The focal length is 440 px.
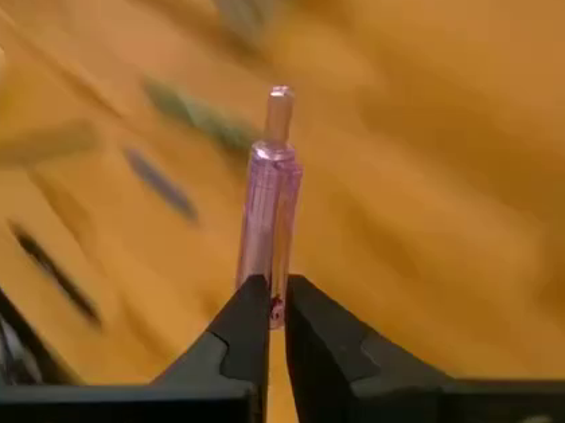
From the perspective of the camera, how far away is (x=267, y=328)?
0.076 m

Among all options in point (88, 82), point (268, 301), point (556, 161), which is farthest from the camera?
point (88, 82)

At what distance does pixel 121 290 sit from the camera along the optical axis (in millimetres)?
368

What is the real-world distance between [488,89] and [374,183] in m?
0.087

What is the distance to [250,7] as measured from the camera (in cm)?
33.9

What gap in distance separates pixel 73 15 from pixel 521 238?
1.386ft

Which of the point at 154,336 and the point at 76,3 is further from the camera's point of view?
the point at 76,3

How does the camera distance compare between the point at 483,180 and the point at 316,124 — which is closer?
the point at 483,180

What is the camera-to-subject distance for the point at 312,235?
0.312 m

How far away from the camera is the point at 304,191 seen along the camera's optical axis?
31.6cm

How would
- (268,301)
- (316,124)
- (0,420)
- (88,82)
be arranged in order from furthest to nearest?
(88,82) > (316,124) > (268,301) > (0,420)

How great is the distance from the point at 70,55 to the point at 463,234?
378mm

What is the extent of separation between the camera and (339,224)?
1.003ft

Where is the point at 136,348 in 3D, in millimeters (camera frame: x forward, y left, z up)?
(359, 124, -117)

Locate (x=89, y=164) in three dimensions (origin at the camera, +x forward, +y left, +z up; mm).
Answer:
(389, 179, 44)

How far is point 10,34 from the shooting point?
43.8cm

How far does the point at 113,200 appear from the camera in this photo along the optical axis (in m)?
0.376

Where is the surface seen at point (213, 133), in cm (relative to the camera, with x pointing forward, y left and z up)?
(34.5, 5.5, 6.2)

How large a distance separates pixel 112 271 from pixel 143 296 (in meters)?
0.039

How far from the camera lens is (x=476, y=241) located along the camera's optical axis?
0.276m

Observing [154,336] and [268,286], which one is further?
[154,336]

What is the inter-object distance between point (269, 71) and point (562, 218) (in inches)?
8.33
